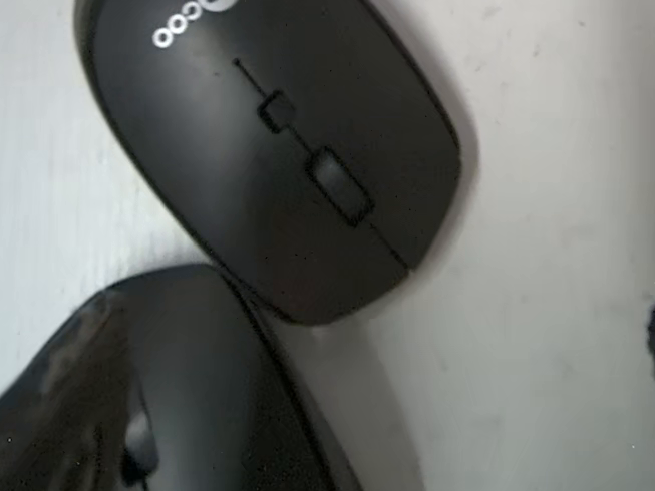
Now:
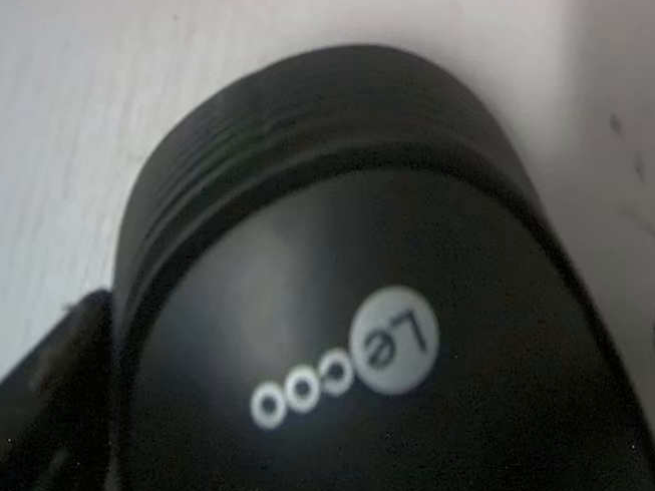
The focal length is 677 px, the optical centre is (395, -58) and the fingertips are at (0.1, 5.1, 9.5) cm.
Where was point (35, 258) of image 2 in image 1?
[48, 58]
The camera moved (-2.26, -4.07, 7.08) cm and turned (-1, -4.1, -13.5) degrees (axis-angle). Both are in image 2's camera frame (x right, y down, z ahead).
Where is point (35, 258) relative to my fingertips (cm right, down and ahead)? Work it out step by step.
In image 1: (48, 58)
Lens distortion: small
Without the rotation = (48, 58) rotated by (1, 4.1, 13.5) degrees = (92, -33)
Disparity in y = -33 - 258 = -291 px
Pixels from centre = -33 - (-58) = 25 px
Depth = (focal length * move down - pixels from centre * move ahead) / disparity = (677 * (-4.07) - 25 * 7.08) / (-291) = (-2755.39 - 177) / (-291) = -2932.39 / (-291) = 10.1 cm
Right of the camera ≈ -5.4 cm
Down from the camera ≈ 4.4 cm
From the fingertips = (right, down, depth) - fingertips = (-5.4, 4.4, 10.1) - (0.1, 5.1, 9.5) = (-5.5, -0.7, 0.6) cm
Would the fingertips close on that exact spot? no
